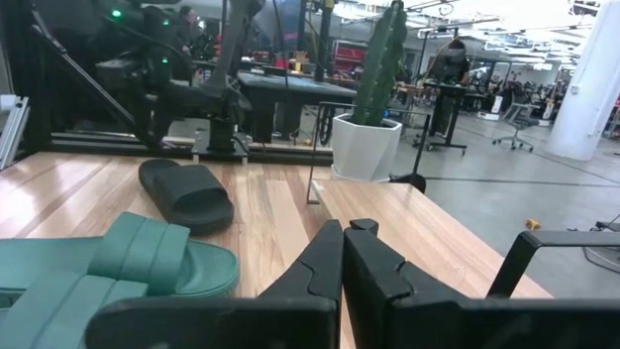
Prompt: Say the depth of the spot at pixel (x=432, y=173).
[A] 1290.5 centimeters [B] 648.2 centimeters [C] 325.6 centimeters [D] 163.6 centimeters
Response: C

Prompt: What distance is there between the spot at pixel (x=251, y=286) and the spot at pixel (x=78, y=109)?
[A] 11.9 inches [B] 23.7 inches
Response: B

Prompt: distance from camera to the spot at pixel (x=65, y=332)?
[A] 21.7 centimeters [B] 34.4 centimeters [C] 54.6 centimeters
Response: A

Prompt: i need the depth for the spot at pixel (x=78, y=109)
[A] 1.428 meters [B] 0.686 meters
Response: B

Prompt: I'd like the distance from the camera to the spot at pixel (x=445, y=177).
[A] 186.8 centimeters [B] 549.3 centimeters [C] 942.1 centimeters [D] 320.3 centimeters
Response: D

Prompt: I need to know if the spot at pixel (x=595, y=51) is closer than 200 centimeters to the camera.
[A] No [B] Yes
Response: A

